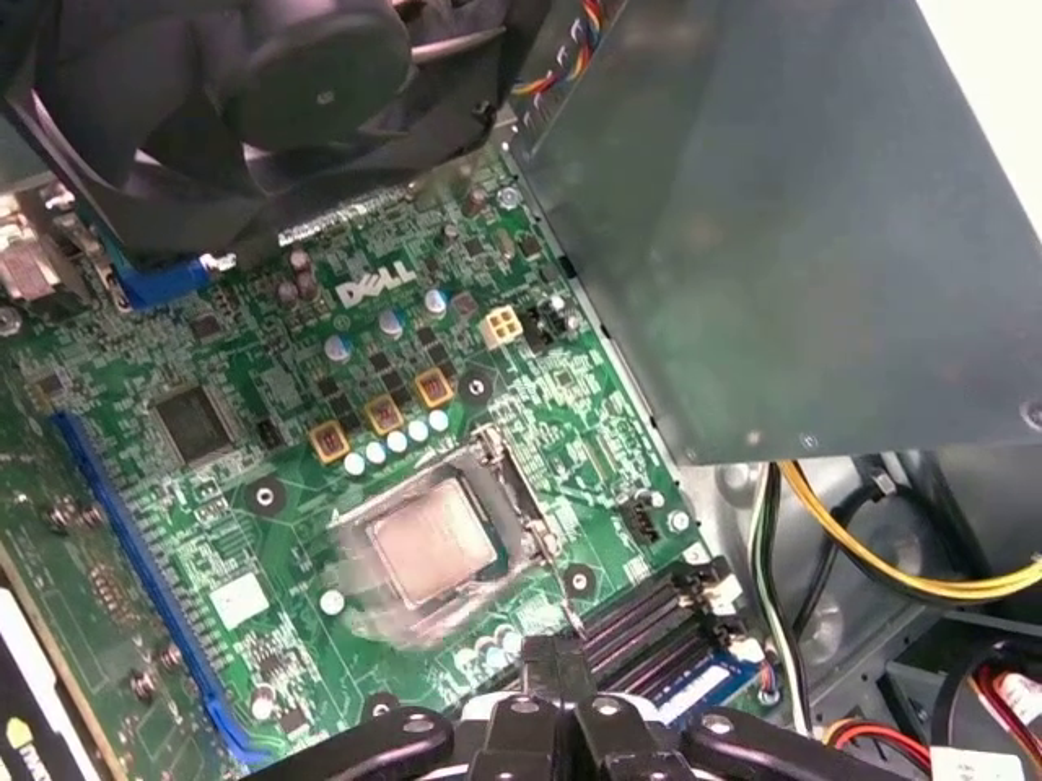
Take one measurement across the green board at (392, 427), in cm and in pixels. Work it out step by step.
Physical span ≈ 16.1 cm
Edges: (153, 554), (592, 322)
Span in pixels = √((592 − 153)² + (554 − 322)²) = 497 px
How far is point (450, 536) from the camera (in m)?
0.20
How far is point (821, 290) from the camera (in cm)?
15.0
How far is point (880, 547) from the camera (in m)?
0.27
